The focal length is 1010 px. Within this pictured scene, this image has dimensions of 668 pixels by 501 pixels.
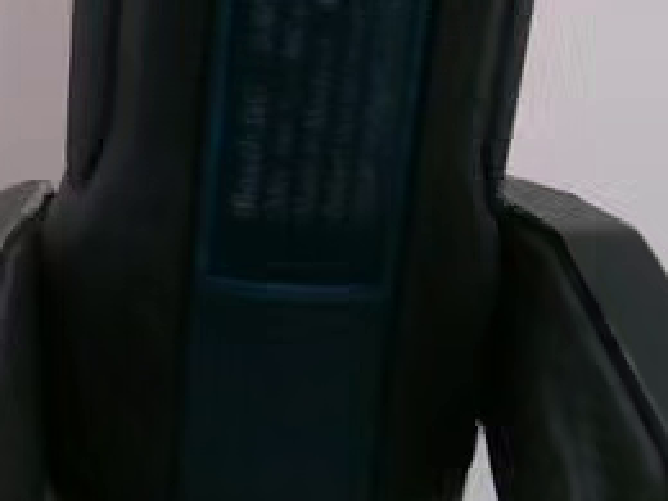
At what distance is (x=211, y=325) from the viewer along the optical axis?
71mm

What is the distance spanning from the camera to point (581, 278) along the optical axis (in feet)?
0.237

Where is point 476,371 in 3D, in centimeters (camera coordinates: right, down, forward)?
(1.1, 0.9, 8.2)

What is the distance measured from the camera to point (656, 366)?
6.8 cm

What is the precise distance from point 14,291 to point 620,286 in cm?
4.2

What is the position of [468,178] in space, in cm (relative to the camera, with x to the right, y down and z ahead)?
(0.9, -0.5, 7.3)

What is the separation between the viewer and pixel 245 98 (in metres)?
0.065

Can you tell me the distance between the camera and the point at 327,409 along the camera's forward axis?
0.075 meters

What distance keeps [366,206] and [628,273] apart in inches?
0.74

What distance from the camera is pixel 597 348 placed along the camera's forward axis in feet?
0.227

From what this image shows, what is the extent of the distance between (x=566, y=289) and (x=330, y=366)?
0.056ft

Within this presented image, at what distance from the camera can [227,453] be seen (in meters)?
0.076

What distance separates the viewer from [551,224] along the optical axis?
7.7 cm

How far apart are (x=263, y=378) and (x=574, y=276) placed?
0.023 metres

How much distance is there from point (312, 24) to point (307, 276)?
17 millimetres

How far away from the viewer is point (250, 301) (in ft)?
0.232

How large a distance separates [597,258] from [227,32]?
0.100ft

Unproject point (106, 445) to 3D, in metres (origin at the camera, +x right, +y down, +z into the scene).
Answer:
(-0.017, 0.015, 0.076)
